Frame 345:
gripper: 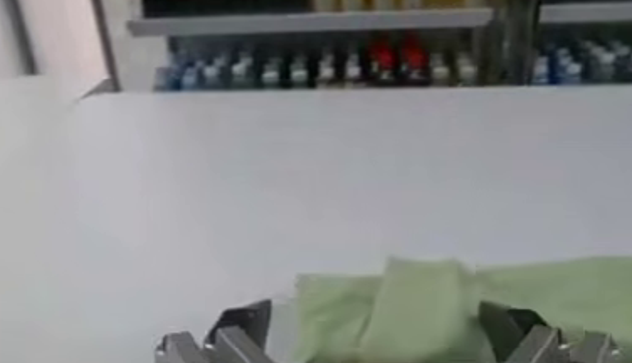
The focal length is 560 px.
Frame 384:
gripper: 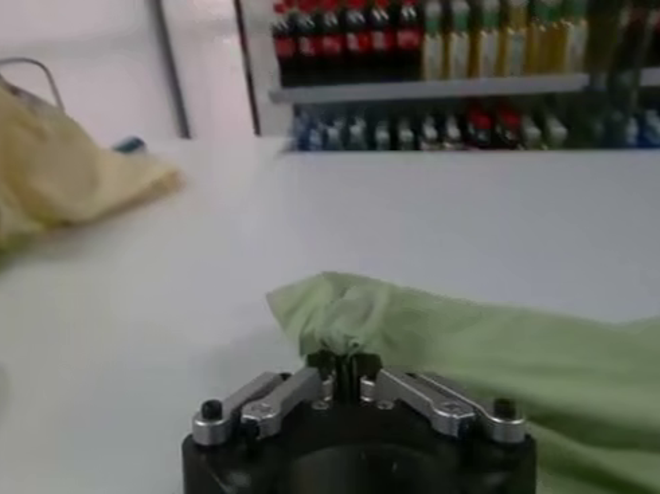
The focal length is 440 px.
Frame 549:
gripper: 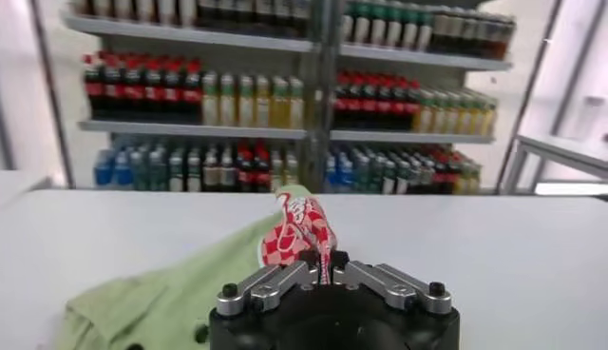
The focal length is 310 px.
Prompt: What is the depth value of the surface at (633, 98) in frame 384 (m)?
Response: 1.11 m.

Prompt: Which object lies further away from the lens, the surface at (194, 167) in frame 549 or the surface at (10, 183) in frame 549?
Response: The surface at (194, 167) in frame 549.

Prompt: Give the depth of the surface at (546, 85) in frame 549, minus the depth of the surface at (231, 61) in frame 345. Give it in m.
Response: 0.69 m.

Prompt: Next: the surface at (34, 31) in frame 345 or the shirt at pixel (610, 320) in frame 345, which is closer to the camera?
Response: The shirt at pixel (610, 320) in frame 345.

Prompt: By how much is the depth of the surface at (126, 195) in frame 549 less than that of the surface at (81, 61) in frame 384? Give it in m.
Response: 1.58 m.

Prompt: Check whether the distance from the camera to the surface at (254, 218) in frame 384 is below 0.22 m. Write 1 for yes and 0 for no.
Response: 0

